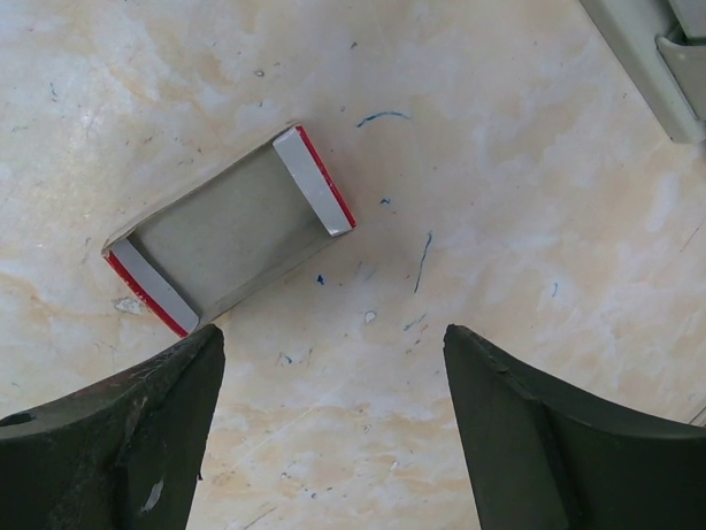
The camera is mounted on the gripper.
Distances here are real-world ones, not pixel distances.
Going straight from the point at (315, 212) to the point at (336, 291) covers 0.031 metres.
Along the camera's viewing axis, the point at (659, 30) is 0.147 metres out.
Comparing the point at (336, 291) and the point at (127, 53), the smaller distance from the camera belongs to the point at (127, 53).
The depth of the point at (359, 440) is 0.197 metres.
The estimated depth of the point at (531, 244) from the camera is 0.180 metres.
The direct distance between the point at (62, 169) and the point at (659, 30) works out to 0.188 metres.
